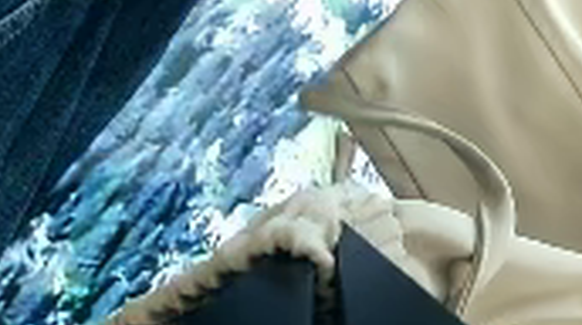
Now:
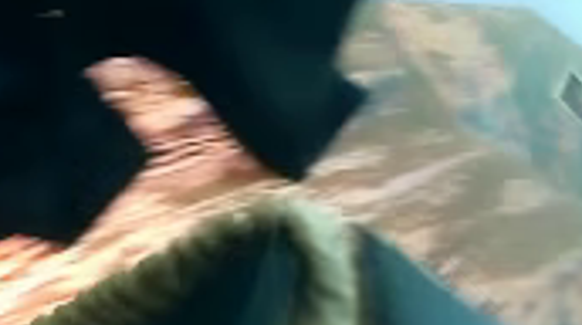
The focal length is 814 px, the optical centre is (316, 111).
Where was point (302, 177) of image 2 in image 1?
out of view
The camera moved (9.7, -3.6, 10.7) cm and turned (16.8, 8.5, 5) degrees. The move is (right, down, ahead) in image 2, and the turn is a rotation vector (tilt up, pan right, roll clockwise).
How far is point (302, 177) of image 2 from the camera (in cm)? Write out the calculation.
Same point in image 1: out of view, so can't triangulate
Estimated depth ≈ 36.0 cm
